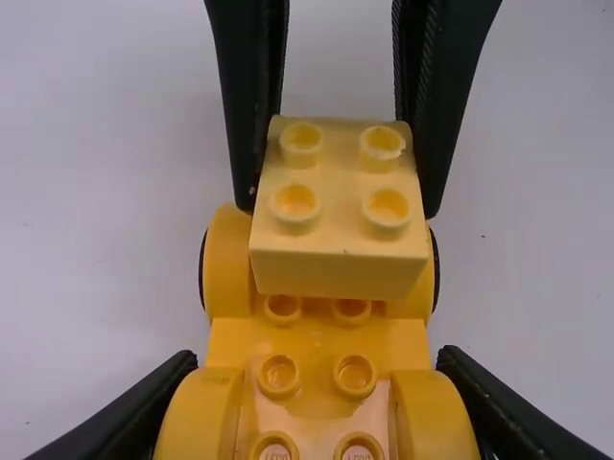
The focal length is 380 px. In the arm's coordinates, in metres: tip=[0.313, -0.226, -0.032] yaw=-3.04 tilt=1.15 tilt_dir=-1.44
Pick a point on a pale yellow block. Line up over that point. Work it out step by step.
Pale yellow block: pixel (341, 263)
Where the gripper would land: (317, 369)
Gap right in the image ≈ 0.008 m
Gap up in the image ≈ 0.006 m
Image right, in the arm's axes = (cos(yaw), sin(yaw)) = (cos(-3.04), sin(-3.04)) = (-0.995, -0.101)
Image up, in the arm's axes = (-sin(yaw), cos(yaw)) = (0.101, -0.995)
Move = gap right * image right + gap up * image up = 0.008 * (-0.995, -0.101) + 0.006 * (0.101, -0.995) = (-0.007, -0.007) m
Target = tip + move = (0.313, -0.226) + (-0.007, -0.007) = (0.306, -0.233) m
Distance to move = sqrt((-0.007)^2 + (-0.007)^2) = 0.010 m
Lined up already (within 0.02 m)? 0.010 < 0.02, so yes
